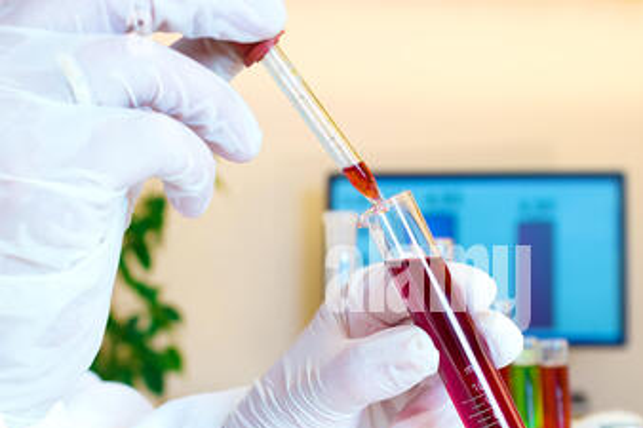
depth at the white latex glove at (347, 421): 74.6 cm
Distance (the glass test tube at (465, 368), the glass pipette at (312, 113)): 14.1 cm
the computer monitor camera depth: 228.1 cm
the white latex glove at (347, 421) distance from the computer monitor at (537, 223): 156.0 cm
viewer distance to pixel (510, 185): 227.8 cm
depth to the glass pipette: 70.0 cm
